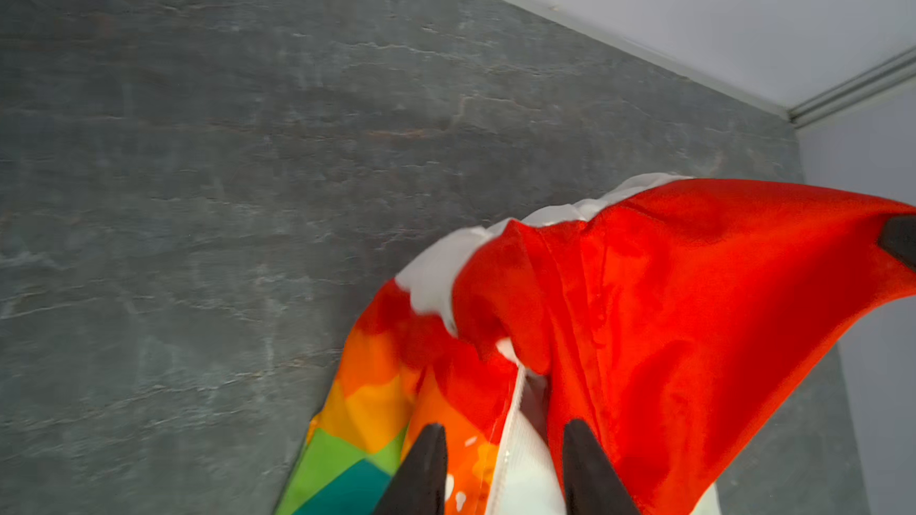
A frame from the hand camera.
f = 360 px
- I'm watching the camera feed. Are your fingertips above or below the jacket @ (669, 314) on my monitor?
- below
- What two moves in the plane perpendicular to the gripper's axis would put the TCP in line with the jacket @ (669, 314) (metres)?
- right 0.113 metres, down 0.054 metres
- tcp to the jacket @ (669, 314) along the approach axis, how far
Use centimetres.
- 12.3 centimetres
